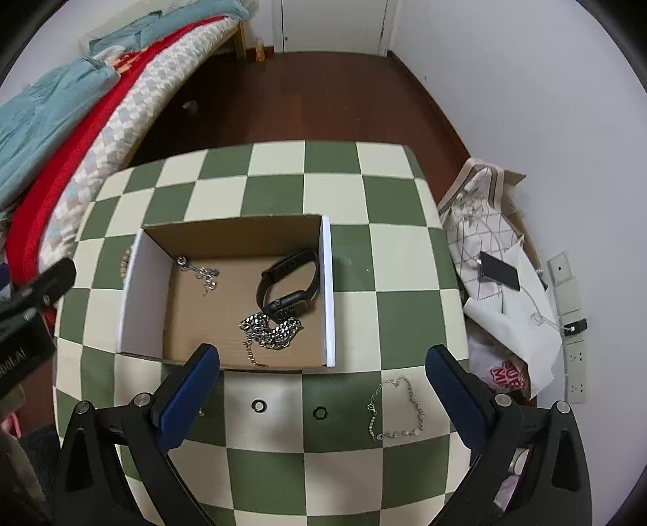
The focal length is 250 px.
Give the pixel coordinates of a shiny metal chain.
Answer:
[273,330]

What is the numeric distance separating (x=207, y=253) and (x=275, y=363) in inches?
5.24

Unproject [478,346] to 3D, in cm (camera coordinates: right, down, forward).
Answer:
(42.3, 19.3, 56.0)

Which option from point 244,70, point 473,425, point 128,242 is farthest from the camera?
point 244,70

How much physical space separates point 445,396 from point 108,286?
1.196 feet

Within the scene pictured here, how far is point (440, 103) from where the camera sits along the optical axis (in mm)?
1008

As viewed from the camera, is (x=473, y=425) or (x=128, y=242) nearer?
(x=473, y=425)

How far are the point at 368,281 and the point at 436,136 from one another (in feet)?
3.86

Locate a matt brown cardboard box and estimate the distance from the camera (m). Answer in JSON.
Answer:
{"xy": [227, 237], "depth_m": 0.220}

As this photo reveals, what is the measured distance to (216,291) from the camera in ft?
0.80

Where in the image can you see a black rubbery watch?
[289,285]

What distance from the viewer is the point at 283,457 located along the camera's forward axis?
0.19 m

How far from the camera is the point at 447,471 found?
0.18 meters

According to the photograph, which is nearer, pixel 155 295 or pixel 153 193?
pixel 155 295

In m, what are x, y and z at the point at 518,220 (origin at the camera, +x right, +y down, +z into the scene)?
(0.633, -0.177, 0.607)

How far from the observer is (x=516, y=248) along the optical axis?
55.8cm

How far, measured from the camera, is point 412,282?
0.26 metres

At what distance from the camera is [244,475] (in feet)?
0.58

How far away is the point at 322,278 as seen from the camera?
0.20m

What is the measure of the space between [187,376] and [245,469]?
0.18m
